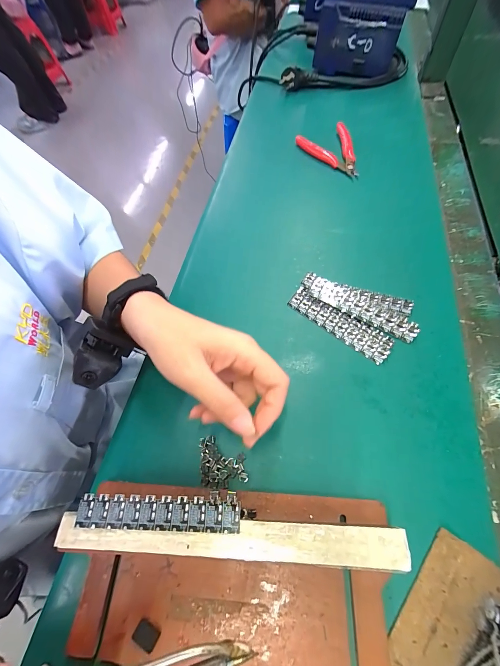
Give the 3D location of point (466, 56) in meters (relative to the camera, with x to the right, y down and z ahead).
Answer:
(0.482, -0.611, 0.635)

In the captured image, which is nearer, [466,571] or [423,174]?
[466,571]

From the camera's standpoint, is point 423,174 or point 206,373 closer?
point 206,373

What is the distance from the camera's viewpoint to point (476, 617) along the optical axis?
0.540 feet

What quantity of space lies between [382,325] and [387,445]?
0.112 m

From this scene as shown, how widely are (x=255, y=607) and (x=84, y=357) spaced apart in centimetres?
20.6

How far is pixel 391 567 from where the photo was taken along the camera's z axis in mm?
153

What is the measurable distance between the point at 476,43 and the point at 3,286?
973 millimetres

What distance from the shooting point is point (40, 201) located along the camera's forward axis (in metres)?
0.227

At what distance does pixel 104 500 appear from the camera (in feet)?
0.602

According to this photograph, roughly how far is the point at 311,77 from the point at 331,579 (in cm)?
72.5

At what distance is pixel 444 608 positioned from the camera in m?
0.169

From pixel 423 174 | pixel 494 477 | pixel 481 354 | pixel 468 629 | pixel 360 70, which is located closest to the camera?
pixel 468 629

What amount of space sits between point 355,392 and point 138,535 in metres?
0.197

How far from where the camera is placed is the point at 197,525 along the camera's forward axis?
0.171m

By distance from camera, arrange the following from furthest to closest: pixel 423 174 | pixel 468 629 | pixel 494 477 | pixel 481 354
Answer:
pixel 423 174, pixel 481 354, pixel 494 477, pixel 468 629

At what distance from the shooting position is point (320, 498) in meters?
0.200

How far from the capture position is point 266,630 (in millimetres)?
167

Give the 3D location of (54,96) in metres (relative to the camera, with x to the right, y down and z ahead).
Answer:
(-1.338, -1.615, 1.965)

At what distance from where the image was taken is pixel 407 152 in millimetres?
426

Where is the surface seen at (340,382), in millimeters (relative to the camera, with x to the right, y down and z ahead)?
(84, 46, 252)

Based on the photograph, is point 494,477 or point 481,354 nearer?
point 494,477

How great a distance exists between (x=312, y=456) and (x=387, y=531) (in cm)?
7.2
